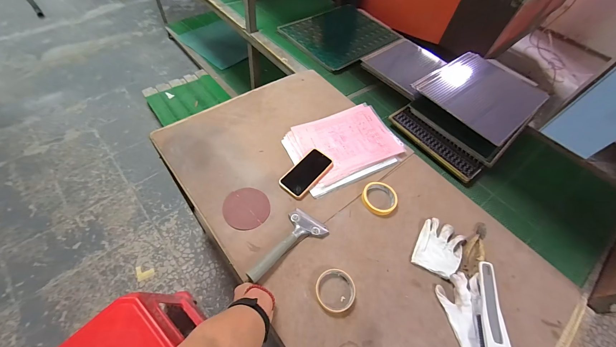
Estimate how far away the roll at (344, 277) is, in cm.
57.2
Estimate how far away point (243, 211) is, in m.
0.67
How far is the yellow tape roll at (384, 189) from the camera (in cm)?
71.6
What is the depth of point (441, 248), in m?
0.65
